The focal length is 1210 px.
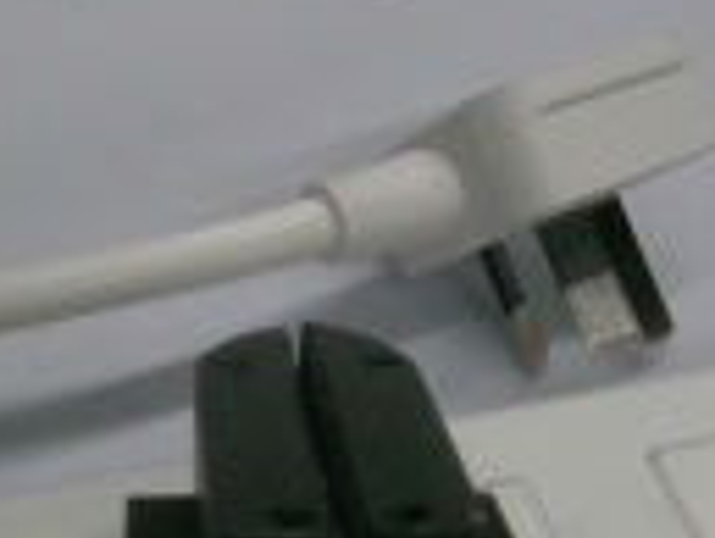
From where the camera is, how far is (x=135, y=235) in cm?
16.9

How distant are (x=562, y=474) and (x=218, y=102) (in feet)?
0.294

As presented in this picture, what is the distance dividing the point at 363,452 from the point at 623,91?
0.082 meters

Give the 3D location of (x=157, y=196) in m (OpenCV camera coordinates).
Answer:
(-0.029, -0.010, 0.174)

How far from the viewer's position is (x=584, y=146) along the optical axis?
0.149m

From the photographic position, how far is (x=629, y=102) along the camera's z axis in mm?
154

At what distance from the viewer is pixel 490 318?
0.171m

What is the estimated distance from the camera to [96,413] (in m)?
0.148

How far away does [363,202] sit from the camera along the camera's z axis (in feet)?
0.477

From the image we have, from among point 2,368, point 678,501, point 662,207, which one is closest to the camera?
point 678,501

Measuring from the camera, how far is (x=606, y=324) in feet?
0.516

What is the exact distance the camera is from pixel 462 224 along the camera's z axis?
0.502 feet

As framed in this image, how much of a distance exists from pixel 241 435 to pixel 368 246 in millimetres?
61

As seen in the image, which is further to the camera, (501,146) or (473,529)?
(501,146)

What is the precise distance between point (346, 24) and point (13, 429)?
9.7 cm

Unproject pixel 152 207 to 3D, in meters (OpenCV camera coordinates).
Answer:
(-0.030, -0.009, 0.172)

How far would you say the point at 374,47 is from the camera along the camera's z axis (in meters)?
0.206

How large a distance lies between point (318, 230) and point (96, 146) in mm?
51

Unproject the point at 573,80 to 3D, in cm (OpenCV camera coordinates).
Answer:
(2.5, -2.2, 15.0)

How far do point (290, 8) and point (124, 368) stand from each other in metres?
0.081

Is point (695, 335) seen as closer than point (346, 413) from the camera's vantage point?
No

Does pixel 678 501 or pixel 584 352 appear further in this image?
pixel 584 352

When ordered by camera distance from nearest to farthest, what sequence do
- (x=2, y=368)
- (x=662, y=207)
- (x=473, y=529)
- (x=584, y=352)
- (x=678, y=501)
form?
(x=473, y=529), (x=678, y=501), (x=2, y=368), (x=584, y=352), (x=662, y=207)
